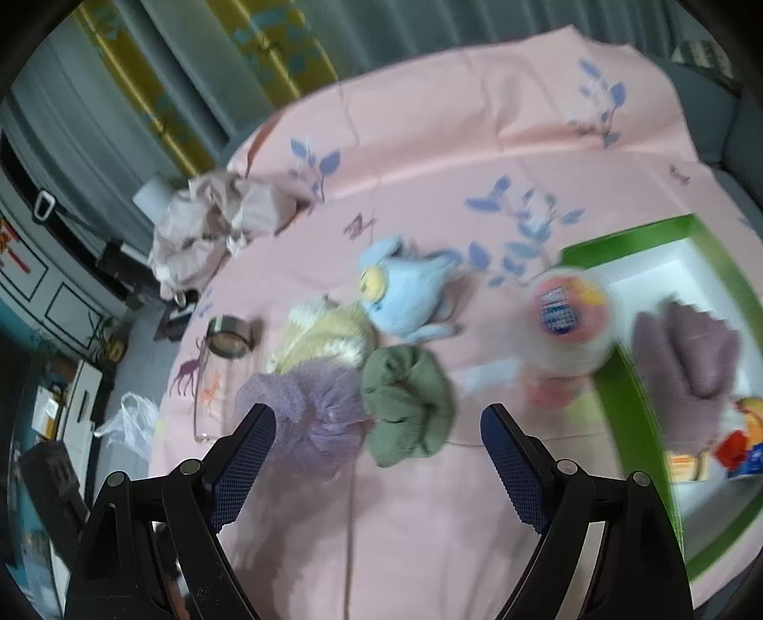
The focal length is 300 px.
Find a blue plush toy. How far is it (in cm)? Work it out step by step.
Location: (404, 295)
Edge pixels: (360, 288), (444, 290)
Size in the image = sqrt((444 - 360)^2 + (290 - 288)^2) = 84 px
Physical size ≈ 6.6 cm
Depth = focal length * physical size / size in the image = 300 * 6.6 / 84 = 23.6 cm
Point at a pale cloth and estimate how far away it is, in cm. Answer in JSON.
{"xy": [422, 539], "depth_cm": 18.3}
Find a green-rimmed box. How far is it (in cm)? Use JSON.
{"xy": [626, 408], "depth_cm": 13.7}
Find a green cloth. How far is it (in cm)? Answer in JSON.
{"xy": [406, 390], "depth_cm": 22.6}
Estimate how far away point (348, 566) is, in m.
0.186
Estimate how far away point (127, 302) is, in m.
1.722
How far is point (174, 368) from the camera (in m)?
0.428
